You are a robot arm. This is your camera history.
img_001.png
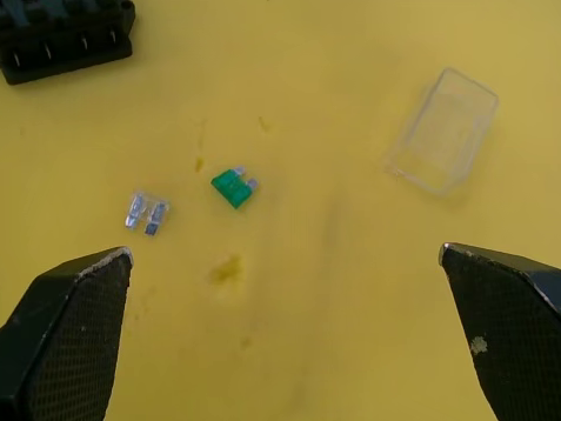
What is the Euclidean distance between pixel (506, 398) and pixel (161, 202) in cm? 16.5 centimeters.
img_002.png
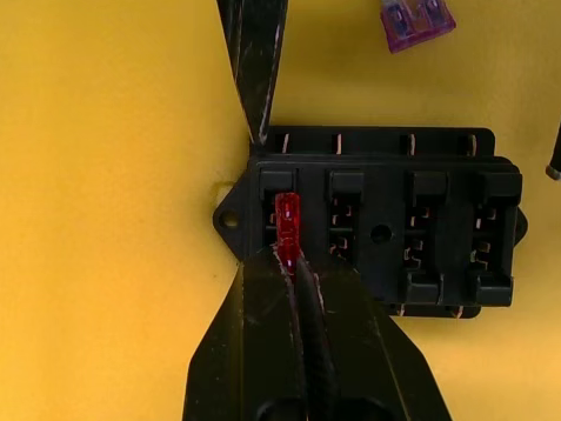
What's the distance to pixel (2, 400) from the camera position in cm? 11.5 centimeters.
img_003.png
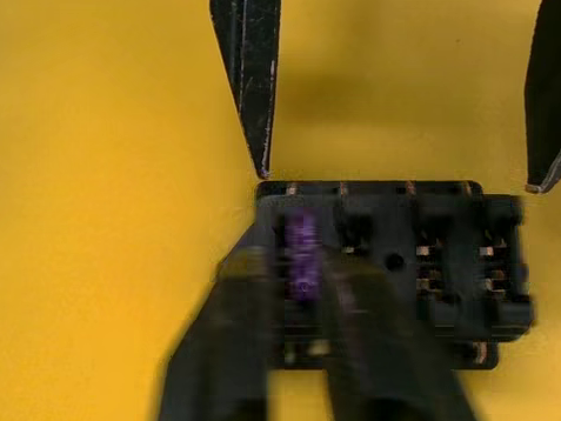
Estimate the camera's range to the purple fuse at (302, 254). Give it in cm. 11.4 centimeters.
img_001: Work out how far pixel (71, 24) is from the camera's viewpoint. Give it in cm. 21.1 centimeters.
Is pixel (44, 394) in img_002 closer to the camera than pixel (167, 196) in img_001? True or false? True.
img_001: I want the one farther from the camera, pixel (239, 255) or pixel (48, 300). Pixel (239, 255).
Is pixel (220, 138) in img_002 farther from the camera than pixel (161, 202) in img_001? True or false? False.
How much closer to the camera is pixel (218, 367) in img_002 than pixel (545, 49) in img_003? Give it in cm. 5.7 centimeters.
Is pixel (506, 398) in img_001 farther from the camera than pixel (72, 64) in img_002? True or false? False.
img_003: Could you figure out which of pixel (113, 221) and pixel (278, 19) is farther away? Pixel (113, 221).
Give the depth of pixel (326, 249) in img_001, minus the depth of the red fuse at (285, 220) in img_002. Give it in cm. 11.8 centimeters.
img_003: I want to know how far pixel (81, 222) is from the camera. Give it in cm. 12.9 centimeters.
